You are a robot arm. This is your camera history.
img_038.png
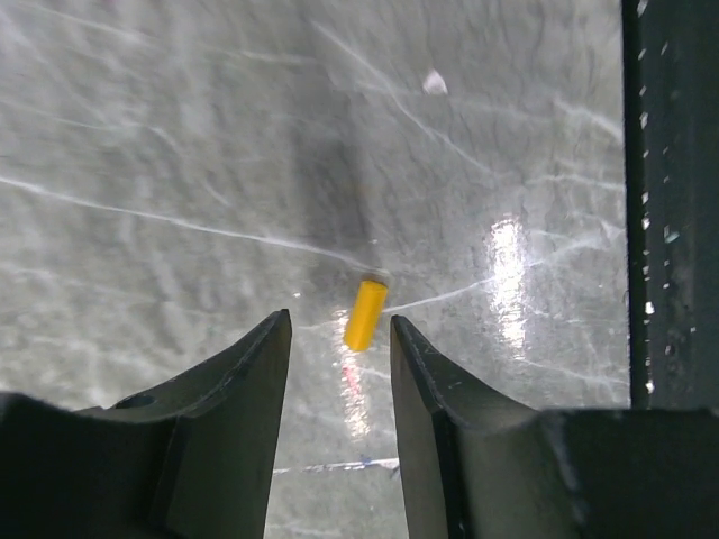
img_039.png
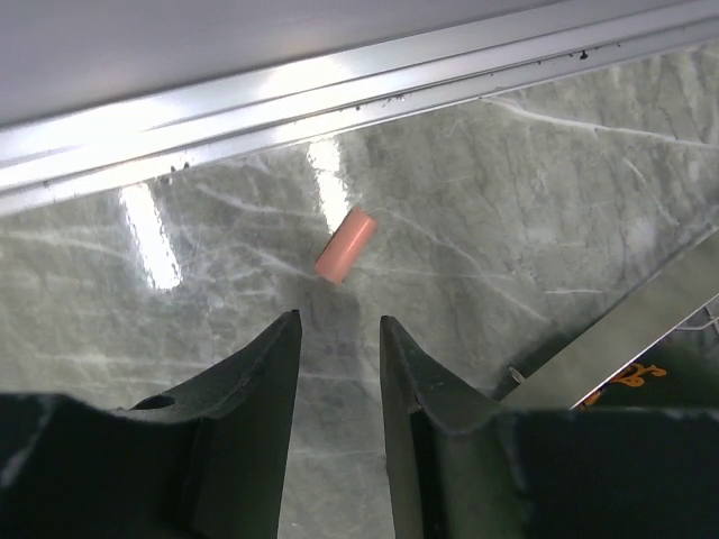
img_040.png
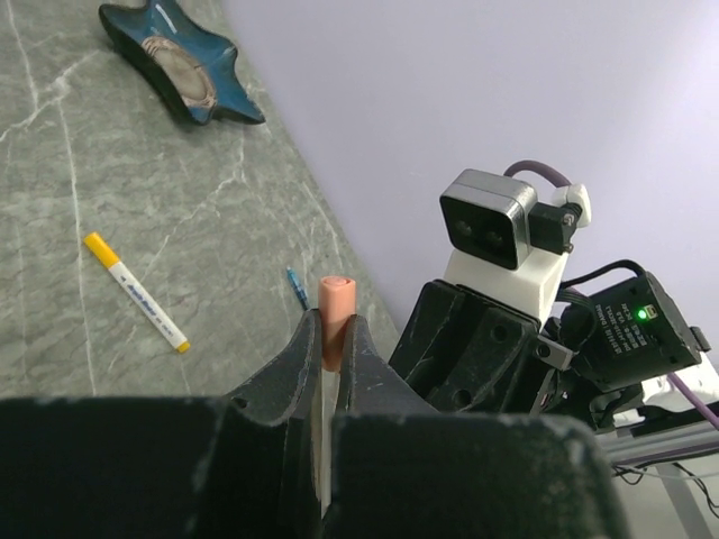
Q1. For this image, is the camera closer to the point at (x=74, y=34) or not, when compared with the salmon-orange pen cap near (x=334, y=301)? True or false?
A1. false

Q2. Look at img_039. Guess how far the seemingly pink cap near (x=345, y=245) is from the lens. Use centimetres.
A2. 18.0

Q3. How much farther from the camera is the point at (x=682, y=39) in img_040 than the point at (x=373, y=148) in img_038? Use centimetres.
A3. 36.3

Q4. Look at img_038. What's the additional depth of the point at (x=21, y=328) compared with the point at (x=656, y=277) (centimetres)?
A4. 3.0

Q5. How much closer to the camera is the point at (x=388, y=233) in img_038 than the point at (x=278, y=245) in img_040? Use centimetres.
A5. 37.7

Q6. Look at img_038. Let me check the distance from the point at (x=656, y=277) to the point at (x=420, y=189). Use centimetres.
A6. 10.9

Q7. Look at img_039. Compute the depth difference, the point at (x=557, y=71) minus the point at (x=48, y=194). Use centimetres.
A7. 3.0

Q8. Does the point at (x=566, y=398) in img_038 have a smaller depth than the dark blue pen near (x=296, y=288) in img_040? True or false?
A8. true

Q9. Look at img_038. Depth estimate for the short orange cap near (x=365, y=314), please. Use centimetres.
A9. 19.6

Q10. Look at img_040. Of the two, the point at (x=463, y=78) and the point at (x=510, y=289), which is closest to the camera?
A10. point at (x=510, y=289)

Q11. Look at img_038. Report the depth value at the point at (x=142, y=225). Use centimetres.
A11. 20.0

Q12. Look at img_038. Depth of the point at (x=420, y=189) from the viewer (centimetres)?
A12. 18.8

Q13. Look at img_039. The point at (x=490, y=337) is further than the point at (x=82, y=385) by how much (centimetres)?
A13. 2.9

